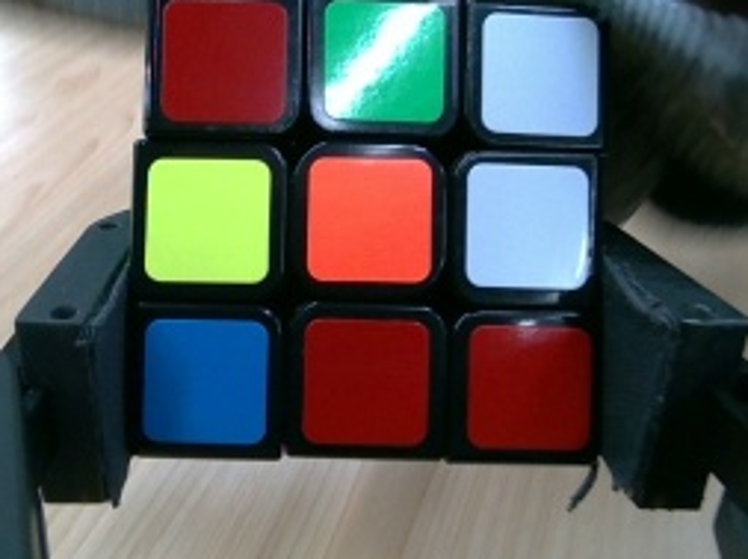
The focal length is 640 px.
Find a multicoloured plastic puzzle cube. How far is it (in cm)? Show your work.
Location: (365, 323)
Edge pixels: (135, 220), (596, 229)
Span in the image = √((596 - 135)² + (229 - 220)²) = 461 px
Actual span ≈ 6.1 cm
Distance from the camera = focal length × actual span / span in the image = 640 × 6.1 / 461 = 8.5 cm
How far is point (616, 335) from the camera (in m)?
0.080
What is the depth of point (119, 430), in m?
0.082
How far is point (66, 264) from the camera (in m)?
0.086
